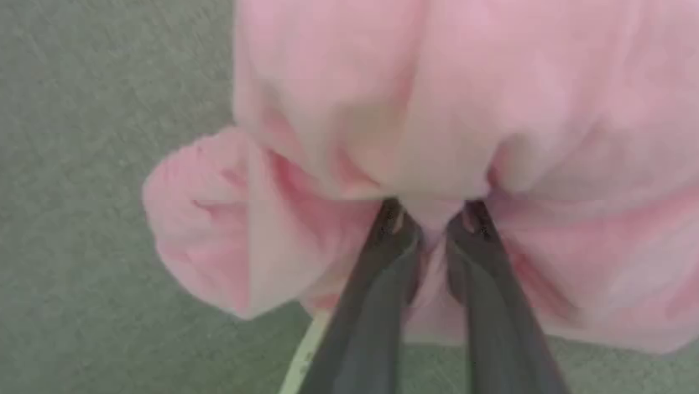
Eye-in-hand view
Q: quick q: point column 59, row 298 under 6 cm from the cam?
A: No
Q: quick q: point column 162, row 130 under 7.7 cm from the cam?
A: No
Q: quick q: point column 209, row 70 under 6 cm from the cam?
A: No
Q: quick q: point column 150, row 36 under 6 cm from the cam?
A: No
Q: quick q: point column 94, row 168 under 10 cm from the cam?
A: No
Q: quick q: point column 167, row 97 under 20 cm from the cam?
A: Yes
